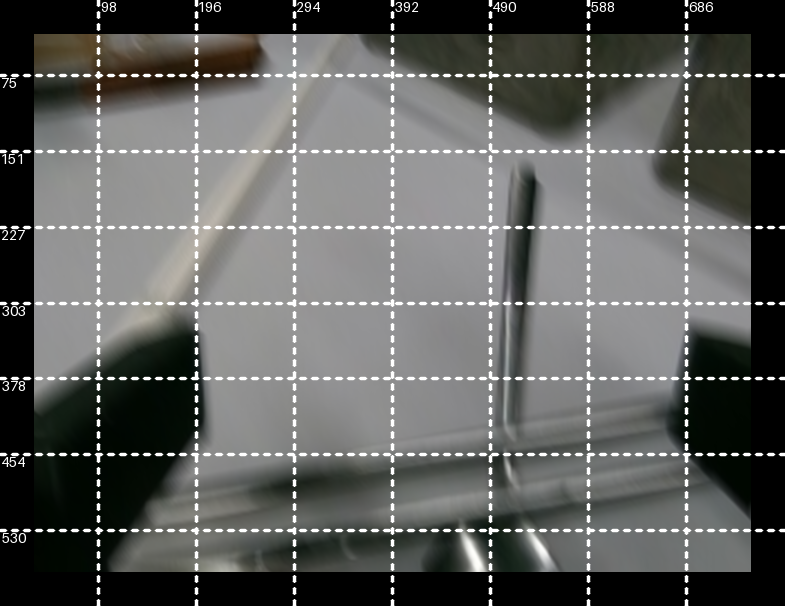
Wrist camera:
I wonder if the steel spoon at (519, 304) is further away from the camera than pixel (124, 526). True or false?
True.
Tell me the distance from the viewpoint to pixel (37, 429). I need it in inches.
2.2
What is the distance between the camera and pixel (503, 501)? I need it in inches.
4.9
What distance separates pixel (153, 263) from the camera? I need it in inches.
7.5
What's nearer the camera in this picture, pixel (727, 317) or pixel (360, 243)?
pixel (727, 317)
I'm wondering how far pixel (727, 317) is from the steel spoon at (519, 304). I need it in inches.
2.5
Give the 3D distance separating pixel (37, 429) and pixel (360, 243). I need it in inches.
5.5
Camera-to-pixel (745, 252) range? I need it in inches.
6.7
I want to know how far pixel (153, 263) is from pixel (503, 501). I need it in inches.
6.1
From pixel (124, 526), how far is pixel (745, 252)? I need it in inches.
7.8
